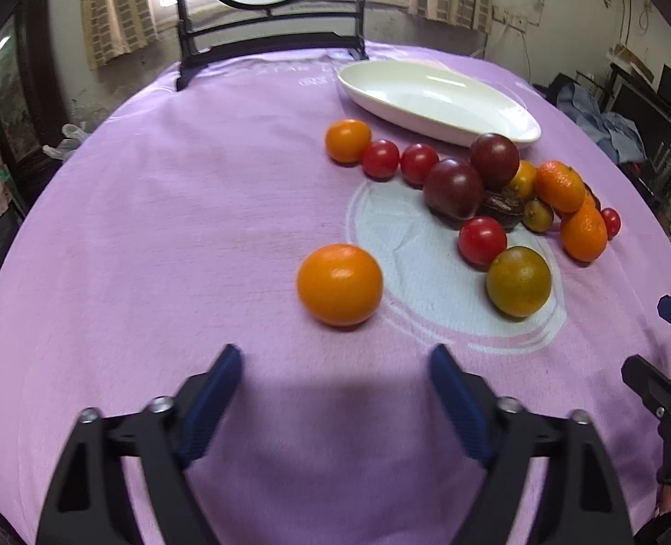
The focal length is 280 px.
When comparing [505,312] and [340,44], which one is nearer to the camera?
[505,312]

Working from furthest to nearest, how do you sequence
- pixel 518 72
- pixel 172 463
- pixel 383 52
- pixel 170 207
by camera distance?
pixel 518 72 > pixel 383 52 > pixel 170 207 > pixel 172 463

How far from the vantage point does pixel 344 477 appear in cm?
9.4

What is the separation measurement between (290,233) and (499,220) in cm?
14.2

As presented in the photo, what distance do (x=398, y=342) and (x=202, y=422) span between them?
9.3 cm

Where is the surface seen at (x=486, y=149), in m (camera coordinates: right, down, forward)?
(0.100, -0.082, 0.153)

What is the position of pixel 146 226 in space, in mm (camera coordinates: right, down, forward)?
(-141, -35, 172)

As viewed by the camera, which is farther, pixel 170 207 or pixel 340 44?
pixel 340 44

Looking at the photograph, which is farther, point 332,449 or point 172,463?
point 332,449

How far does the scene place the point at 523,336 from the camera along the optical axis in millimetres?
128

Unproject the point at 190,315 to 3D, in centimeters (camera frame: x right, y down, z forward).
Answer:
(-7.8, 2.3, 13.5)

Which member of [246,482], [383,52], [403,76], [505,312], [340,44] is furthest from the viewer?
[383,52]

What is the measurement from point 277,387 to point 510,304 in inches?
4.78

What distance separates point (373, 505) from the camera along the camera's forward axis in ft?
0.282

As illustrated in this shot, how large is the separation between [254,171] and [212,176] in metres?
0.036

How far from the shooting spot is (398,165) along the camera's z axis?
211mm

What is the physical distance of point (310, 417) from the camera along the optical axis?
0.109m

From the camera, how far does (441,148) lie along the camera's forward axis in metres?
0.233

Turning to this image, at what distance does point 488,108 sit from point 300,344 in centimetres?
39.1

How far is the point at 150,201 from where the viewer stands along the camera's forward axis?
7.38 inches

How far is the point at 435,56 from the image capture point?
0.452 metres

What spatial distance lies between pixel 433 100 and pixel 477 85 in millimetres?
106

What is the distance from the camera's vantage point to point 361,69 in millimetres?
306
